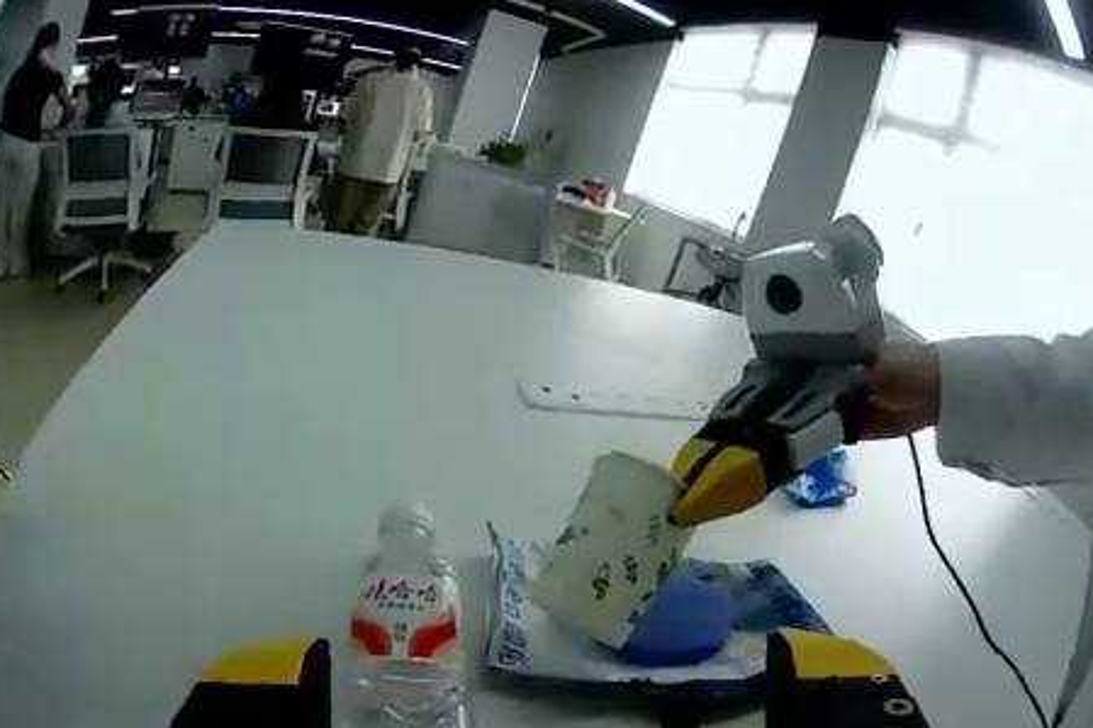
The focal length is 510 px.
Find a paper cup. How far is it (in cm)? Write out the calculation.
Pixel: (617, 553)
Opposite edges: (579, 626), (658, 469)
Apparent size = sqrt((658 - 579)**2 + (626 - 469)**2) = 176 px
Actual size ~ 8.3 cm
Depth = focal length * actual size / apparent size = 510 * 8.3 / 176 = 24.1 cm
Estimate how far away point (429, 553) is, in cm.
24.5
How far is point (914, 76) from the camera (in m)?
1.902
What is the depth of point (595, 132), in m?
4.918
